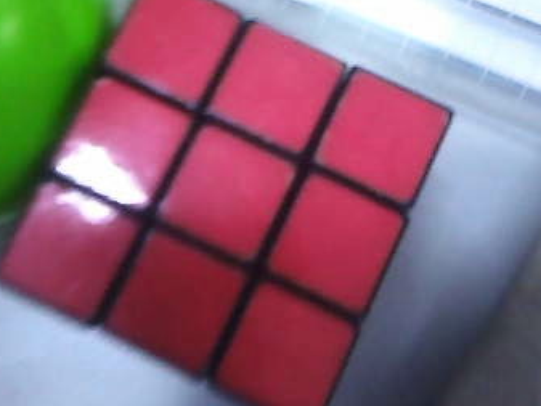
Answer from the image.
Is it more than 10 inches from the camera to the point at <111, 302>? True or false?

False

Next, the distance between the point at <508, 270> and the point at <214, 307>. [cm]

About 8.8 centimetres, straight-line.

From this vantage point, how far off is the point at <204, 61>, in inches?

It's about 4.7 inches away.

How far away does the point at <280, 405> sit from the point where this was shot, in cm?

Approximately 11.5 centimetres.

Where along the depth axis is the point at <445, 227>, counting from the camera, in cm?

Somewhere near 17.5 centimetres.

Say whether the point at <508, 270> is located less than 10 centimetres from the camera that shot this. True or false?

False

